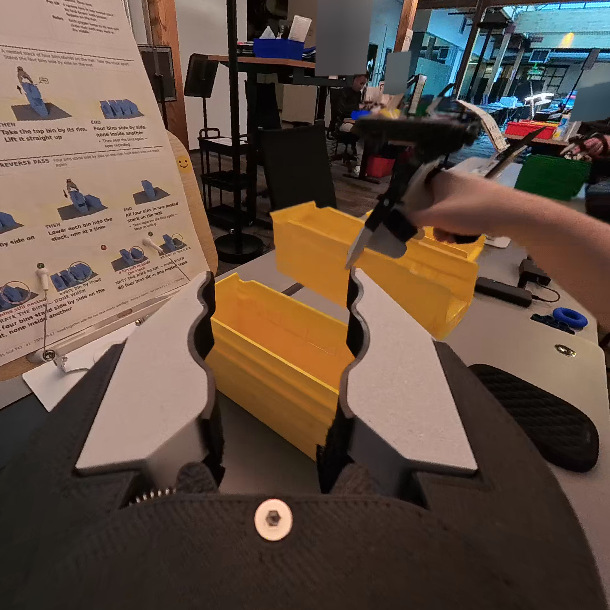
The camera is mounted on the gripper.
> Distance, the point at 540,321 to the grey table @ 543,383?
26.7 centimeters
> How far is the grey table @ 543,383 from me, looking through this camera?
58.8 centimeters
> Between the point at 43,281 and the point at 540,321, how much farther out is the latter?
47.3 centimeters
> What's nearer the camera in this picture, the point at 384,129 or the point at 372,574?
The point at 372,574
> How far from the camera would you say the point at 595,333 is?
78.9 centimeters
